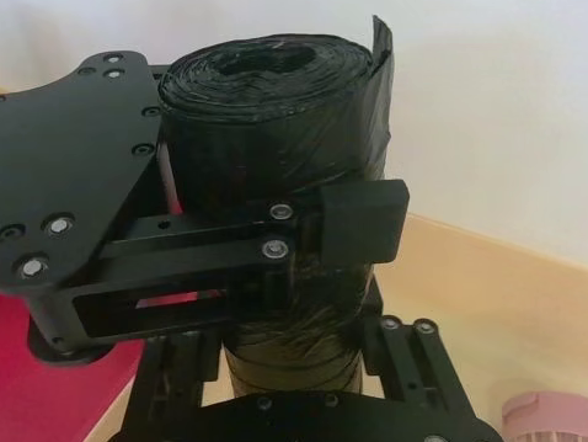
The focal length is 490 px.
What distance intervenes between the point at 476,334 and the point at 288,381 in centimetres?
20.0

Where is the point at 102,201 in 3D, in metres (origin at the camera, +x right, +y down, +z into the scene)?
(-0.037, -0.004, 0.091)

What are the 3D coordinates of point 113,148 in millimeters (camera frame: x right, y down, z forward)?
(-39, -16, 103)

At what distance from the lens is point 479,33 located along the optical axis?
21.7 cm

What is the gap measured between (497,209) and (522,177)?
2.5 cm

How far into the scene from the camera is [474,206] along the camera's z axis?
0.278 m

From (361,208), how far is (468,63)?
0.158m

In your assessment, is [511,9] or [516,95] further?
[516,95]

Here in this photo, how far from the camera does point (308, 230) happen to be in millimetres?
109

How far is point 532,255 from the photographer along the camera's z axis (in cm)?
26.4

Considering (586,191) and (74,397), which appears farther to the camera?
(74,397)

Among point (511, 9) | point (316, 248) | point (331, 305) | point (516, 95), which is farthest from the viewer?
point (516, 95)

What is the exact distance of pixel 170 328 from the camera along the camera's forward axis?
106mm

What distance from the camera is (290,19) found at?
0.842ft

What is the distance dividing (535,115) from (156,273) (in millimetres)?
202

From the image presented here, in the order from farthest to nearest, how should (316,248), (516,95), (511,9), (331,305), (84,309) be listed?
1. (516,95)
2. (511,9)
3. (331,305)
4. (316,248)
5. (84,309)

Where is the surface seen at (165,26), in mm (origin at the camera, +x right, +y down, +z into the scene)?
(-83, -125, 301)

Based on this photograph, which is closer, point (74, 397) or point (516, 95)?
point (516, 95)

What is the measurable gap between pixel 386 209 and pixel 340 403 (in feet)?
0.150

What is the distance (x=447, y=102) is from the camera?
0.247m

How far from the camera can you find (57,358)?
0.091 metres

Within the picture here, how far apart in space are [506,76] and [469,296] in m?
0.135

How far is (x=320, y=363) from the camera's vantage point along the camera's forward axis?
0.147 m
